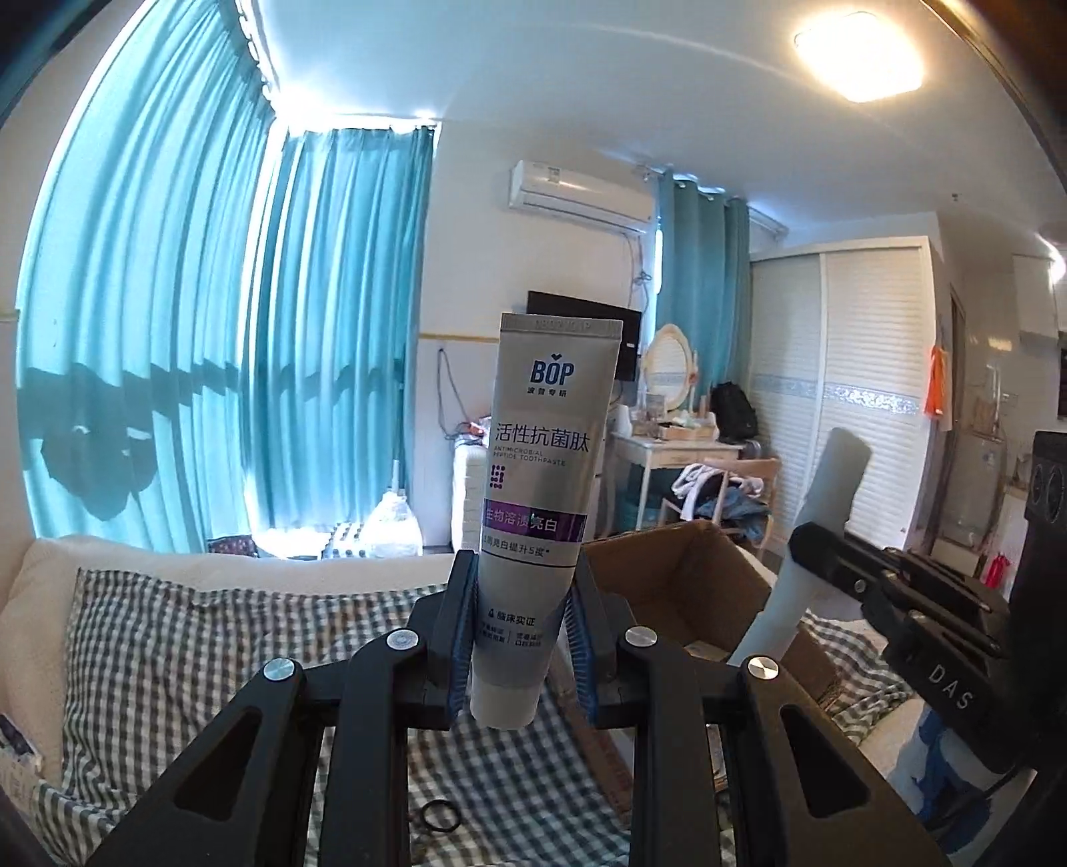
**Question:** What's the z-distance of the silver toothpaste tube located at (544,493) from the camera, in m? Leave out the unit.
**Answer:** 0.102

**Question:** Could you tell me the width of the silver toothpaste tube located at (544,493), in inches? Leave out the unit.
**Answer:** 1.0

